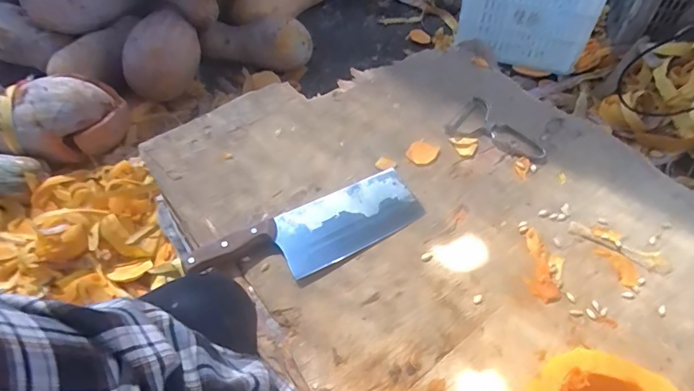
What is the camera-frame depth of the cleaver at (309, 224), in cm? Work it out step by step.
Edges: (187, 271), (403, 183)
Real size parallel to the image plane ≈ 29.8 cm
Apparent size = √((403 − 187)² + (271 − 183)²) = 233 px
Focal length ≈ 460 px
Depth = focal length × real size ÷ apparent size = 460 × 29.8 ÷ 233 = 58.8 cm
